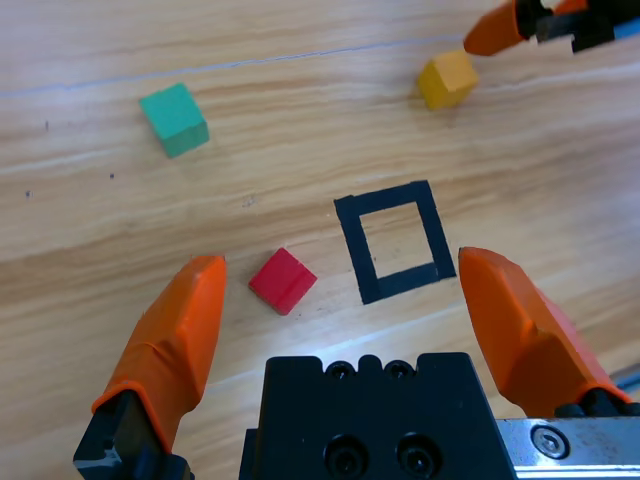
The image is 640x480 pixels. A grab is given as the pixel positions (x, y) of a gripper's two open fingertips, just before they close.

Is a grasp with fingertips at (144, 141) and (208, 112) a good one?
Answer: Yes

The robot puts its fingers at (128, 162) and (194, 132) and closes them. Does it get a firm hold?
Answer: No

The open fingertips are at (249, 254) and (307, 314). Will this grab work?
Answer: Yes

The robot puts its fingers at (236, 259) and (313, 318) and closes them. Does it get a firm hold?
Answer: Yes

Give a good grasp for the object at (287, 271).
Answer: [[252, 259], [306, 307]]

